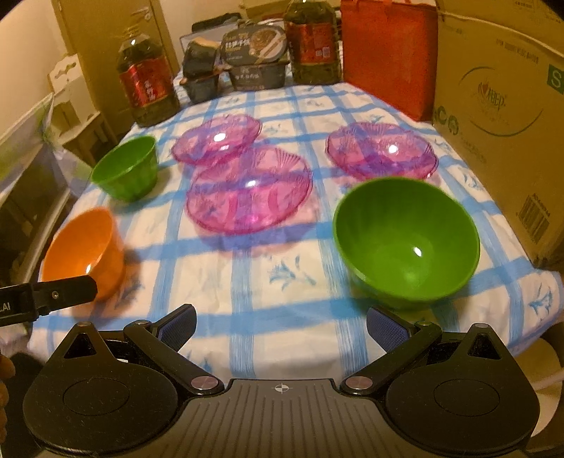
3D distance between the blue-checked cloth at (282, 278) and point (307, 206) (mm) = 121
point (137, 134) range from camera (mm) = 679
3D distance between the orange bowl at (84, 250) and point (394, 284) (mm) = 456
